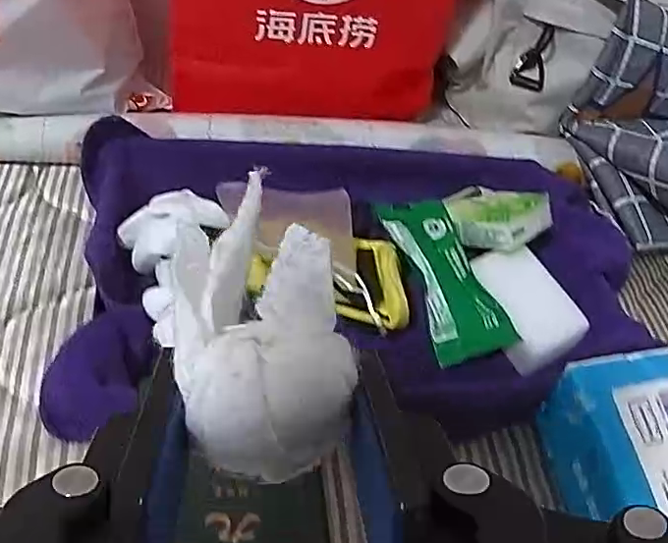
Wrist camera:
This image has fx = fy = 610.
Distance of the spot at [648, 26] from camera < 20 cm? No.
